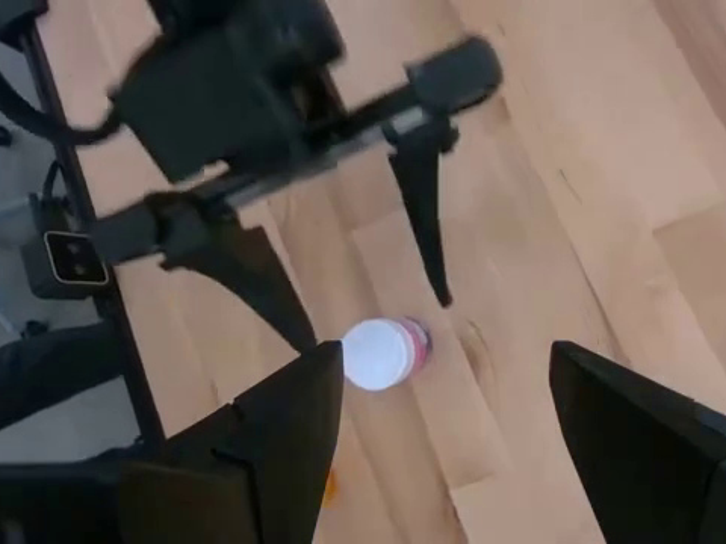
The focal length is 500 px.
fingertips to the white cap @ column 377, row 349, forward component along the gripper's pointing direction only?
139 millimeters or so.
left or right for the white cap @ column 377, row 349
I'd say left.
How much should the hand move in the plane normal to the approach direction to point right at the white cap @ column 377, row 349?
You'd move 26 millimeters to the left and 76 millimeters down.
